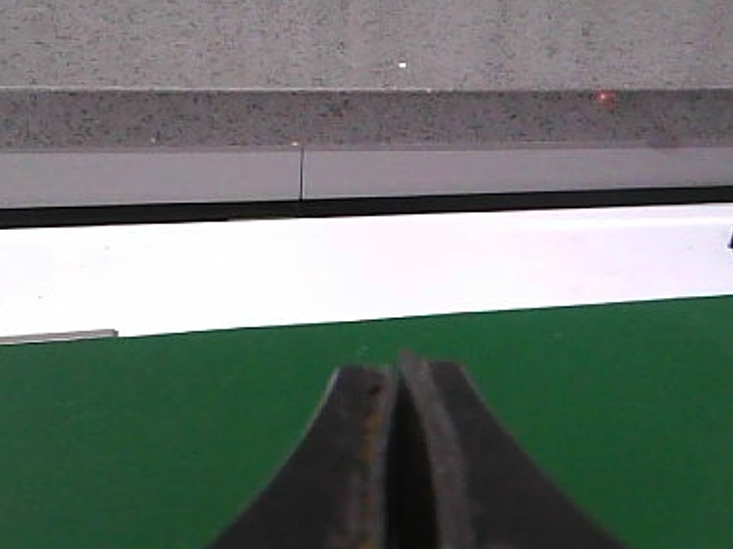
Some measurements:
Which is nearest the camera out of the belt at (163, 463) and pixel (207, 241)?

The belt at (163, 463)

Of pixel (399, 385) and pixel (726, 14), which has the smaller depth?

Pixel (399, 385)

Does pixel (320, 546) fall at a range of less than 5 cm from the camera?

No

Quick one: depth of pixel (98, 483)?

Roughly 35.7 cm

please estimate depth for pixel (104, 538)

Roughly 33.8 cm

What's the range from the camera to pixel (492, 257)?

Roughly 60.0 cm

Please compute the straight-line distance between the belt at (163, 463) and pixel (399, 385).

Roughly 27.8 cm

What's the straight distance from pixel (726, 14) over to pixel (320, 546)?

Roughly 71.9 cm

